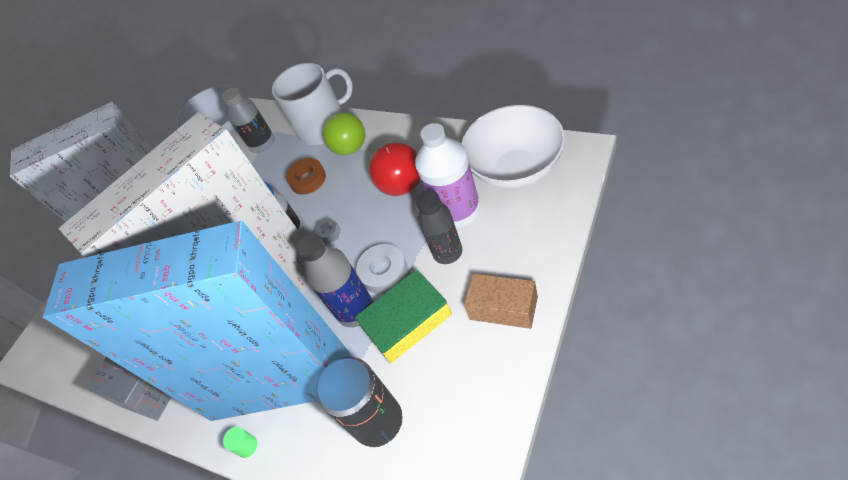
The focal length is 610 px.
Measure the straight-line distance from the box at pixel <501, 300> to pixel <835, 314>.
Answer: 118.3 centimetres
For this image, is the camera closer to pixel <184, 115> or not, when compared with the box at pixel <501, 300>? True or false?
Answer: False
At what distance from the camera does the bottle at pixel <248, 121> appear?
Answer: 101.1 centimetres
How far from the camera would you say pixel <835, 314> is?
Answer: 149.1 centimetres
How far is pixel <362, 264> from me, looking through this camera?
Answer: 85.4 centimetres
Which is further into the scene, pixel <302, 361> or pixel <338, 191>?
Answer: Pixel <338, 191>
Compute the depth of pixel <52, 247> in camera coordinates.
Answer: 231.4 centimetres
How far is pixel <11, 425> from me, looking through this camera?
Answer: 187.4 centimetres
